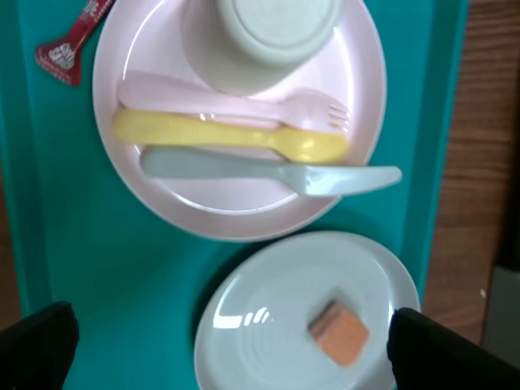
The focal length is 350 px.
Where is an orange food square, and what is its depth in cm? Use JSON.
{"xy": [339, 332], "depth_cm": 26.9}
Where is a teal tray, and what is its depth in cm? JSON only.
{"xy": [104, 259], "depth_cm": 24.7}
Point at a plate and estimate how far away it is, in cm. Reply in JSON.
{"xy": [258, 352], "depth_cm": 28.5}
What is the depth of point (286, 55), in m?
0.153
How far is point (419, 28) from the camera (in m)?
0.248
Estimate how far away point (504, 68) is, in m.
0.272
